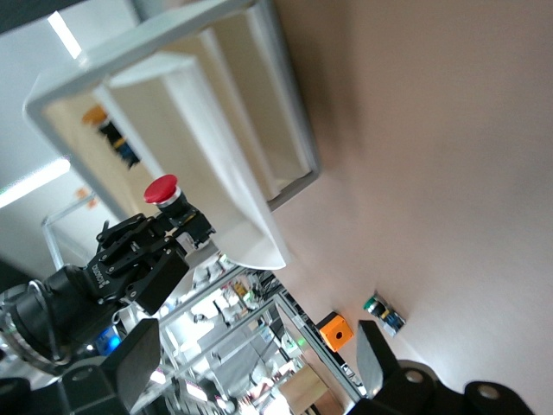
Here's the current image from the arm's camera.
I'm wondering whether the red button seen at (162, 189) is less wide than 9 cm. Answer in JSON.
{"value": true}

